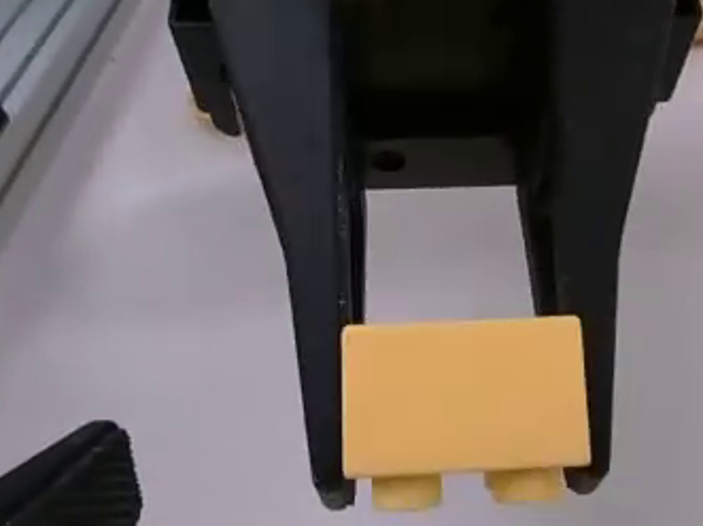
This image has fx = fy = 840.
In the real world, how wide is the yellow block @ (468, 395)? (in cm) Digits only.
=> 1.9
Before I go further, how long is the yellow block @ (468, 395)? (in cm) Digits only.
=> 3.2
